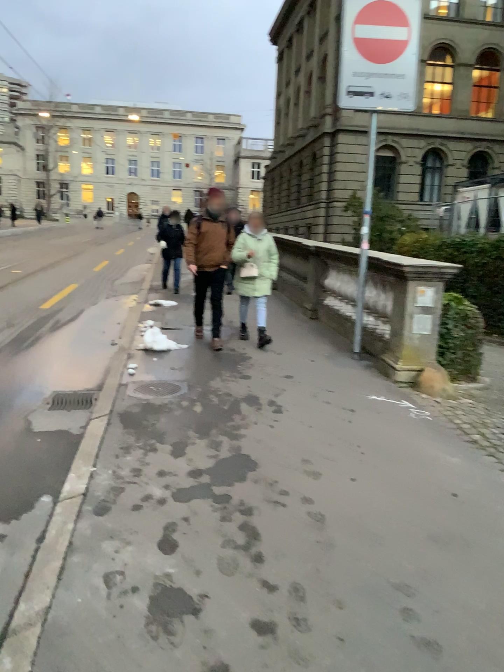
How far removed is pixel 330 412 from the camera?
4.18 metres

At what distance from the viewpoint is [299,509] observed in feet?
9.22

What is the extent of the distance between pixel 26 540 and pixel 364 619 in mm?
1566

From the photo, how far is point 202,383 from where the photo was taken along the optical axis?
473 cm

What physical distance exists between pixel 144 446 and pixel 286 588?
154cm

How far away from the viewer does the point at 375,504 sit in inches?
114

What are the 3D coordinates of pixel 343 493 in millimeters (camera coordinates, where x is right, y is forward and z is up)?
(496, 2982, -880)

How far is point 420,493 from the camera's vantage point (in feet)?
9.89

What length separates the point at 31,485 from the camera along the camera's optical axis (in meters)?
3.15

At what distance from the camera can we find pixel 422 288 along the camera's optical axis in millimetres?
4996

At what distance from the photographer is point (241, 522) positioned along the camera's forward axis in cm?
268

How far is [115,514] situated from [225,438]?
1.06m

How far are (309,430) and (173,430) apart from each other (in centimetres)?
93

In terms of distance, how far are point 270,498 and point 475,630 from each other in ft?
3.78

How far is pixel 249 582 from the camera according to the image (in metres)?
2.25

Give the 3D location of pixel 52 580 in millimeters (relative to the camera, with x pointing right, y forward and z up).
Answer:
(-803, 2262, -1018)

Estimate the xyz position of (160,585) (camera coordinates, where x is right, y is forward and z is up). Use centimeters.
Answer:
(-36, 222, -102)
